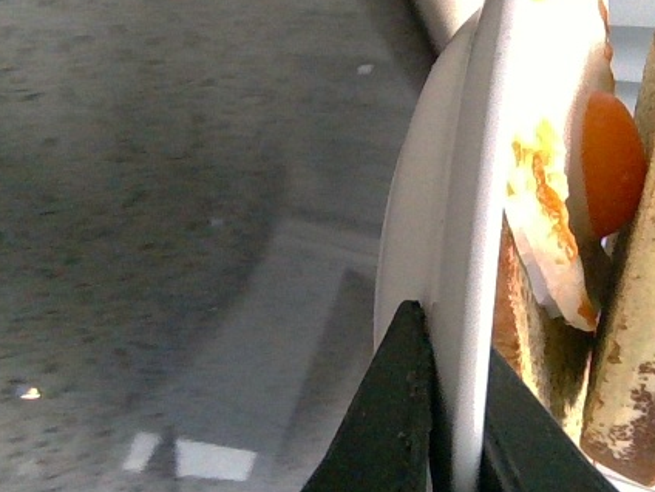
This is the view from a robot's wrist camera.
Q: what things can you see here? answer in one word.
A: food
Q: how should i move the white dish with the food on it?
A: grip the rim firmly and keep it level so the food doesn't slide off.
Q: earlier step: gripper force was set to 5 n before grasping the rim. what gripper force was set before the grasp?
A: 5 n
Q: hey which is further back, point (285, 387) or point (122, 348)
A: Point (285, 387) is more distant.
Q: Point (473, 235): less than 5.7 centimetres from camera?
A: No
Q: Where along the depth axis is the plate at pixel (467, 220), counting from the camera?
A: Around 7.4 centimetres.
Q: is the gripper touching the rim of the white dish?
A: yes, it looks like it
